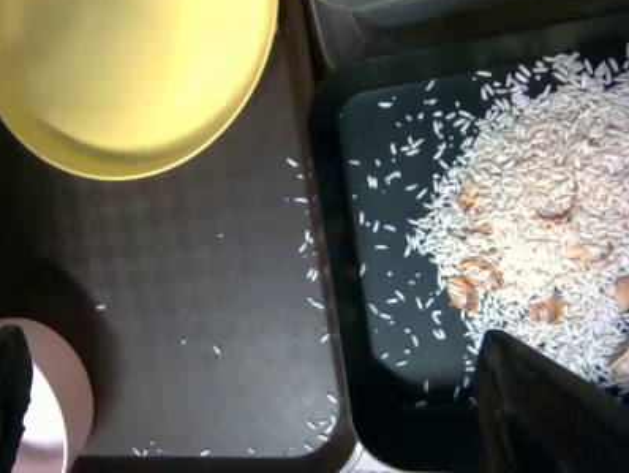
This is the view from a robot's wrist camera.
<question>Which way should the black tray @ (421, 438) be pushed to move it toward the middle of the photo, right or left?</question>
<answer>left</answer>
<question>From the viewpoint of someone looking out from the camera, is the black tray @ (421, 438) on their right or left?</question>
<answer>right</answer>
